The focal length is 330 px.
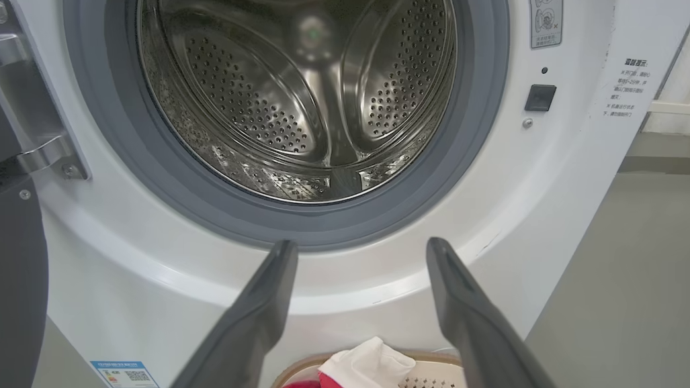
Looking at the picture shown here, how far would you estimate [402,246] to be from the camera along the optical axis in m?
0.369

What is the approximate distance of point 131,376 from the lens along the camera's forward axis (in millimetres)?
461

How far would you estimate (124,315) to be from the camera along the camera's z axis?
0.385 m

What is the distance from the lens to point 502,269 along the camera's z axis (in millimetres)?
367

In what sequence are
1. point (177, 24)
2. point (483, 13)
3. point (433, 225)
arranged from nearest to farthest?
1. point (483, 13)
2. point (433, 225)
3. point (177, 24)

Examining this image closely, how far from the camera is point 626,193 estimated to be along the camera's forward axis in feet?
3.353

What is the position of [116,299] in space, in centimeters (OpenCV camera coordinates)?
(-25.4, 11.8, 36.9)

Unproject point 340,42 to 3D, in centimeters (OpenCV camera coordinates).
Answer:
(-0.6, -25.8, 55.6)

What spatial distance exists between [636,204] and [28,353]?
1.381 m

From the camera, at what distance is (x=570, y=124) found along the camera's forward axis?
11.05 inches

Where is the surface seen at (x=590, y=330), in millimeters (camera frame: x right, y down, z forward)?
(491, 274, 617)

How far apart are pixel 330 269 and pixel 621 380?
574 mm

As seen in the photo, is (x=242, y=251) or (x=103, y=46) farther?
(x=242, y=251)

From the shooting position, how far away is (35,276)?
0.873 ft

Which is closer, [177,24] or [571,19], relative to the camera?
[571,19]

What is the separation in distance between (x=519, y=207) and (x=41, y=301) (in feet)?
1.452

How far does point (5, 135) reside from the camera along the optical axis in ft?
0.785

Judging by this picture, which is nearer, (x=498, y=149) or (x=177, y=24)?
(x=498, y=149)

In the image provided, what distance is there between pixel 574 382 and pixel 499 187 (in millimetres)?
459

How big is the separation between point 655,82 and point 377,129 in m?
0.435

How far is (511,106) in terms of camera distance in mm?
281

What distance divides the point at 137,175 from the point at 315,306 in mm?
237

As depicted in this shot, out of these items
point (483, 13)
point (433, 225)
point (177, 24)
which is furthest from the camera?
point (177, 24)
